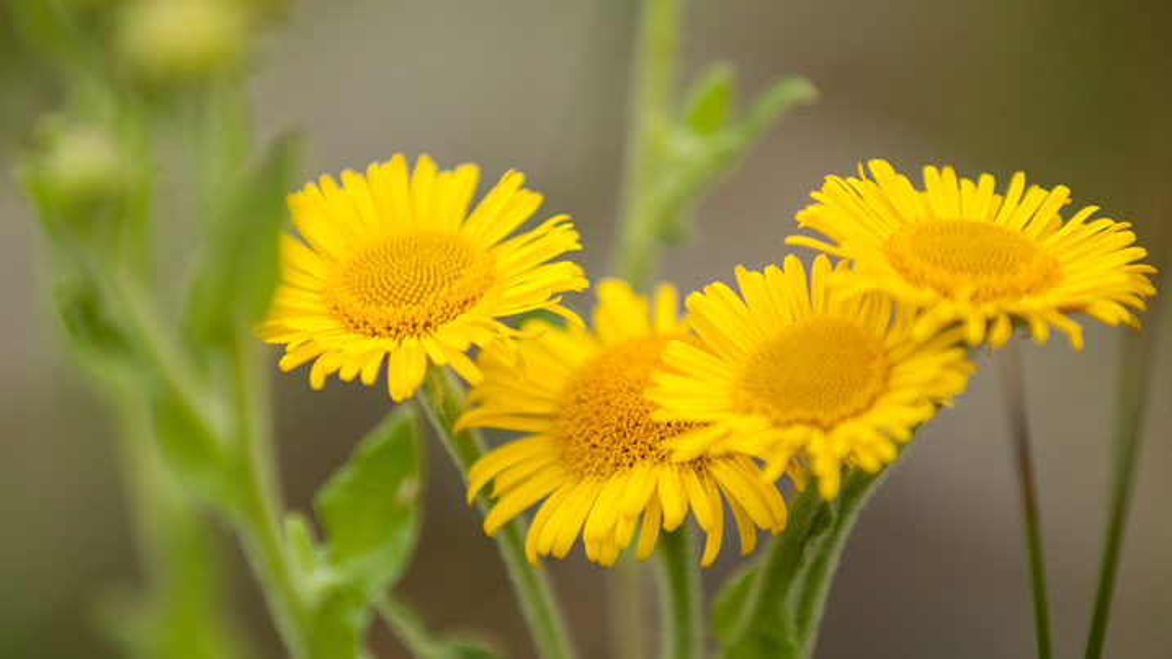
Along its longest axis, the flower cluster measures 5.7 centimeters.
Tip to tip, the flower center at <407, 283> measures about 1.2 centimeters.
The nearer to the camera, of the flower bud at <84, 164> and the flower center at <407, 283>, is the flower center.
